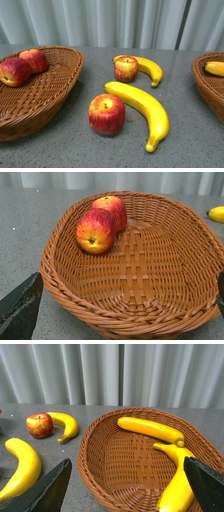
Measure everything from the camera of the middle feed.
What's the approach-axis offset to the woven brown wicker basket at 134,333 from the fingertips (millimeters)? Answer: About 28 millimeters along the axis.
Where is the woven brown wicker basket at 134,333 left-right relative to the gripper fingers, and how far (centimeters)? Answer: Estimate: 1.3 centimeters to the right.
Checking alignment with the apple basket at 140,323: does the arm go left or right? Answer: Hmm, right.
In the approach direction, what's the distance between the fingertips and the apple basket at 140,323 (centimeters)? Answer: 3.5 centimeters more.
